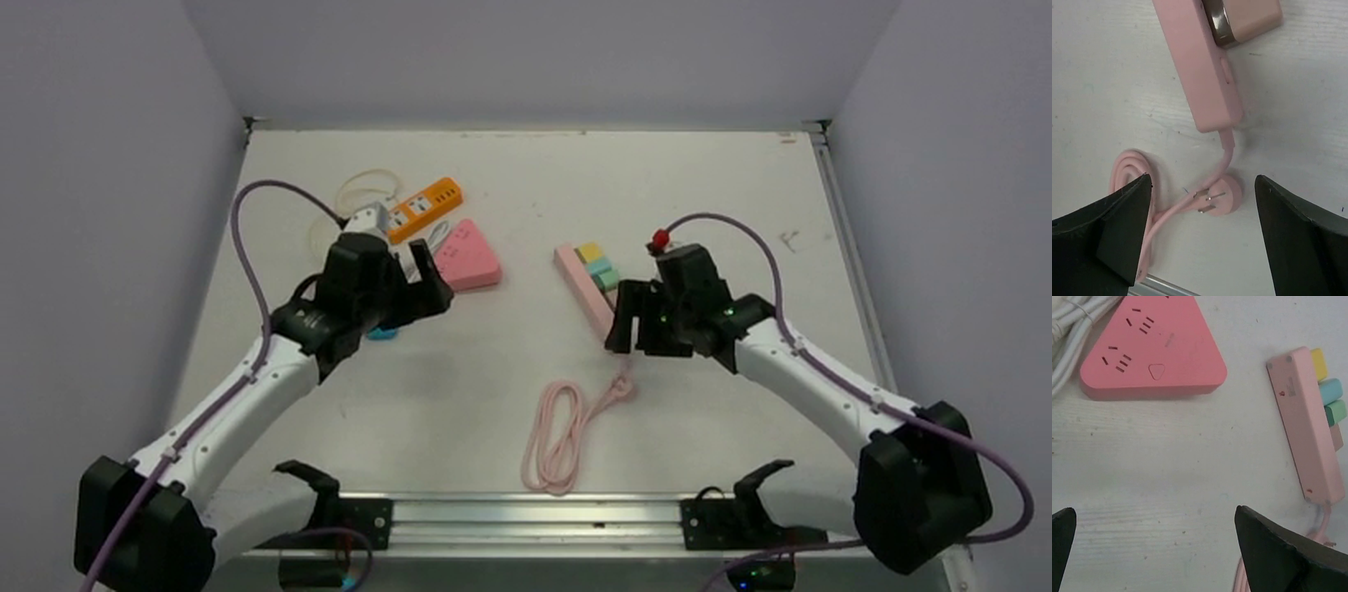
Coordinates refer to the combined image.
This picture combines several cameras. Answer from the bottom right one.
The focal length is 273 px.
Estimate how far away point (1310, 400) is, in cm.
32.0
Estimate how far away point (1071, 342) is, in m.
0.22
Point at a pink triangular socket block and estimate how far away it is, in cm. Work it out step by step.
Pixel: (1152, 351)
Edge pixels: (1092, 348), (1216, 345)
Size in pixels = √((1216 - 1092)² + (348 - 345)²) = 124 px
Real size ≈ 11.5 cm
Distance from the camera = focal length × real size / size in pixels = 273 × 11.5 / 124 = 25.3 cm
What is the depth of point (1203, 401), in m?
0.31
